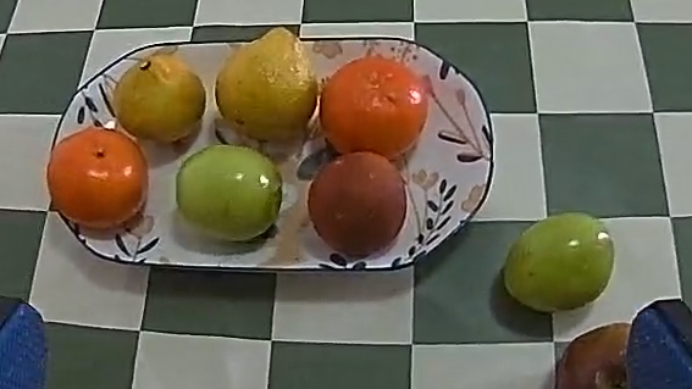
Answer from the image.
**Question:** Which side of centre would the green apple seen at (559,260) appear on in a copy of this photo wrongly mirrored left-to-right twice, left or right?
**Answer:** right

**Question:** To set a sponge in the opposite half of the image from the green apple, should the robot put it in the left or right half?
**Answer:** left

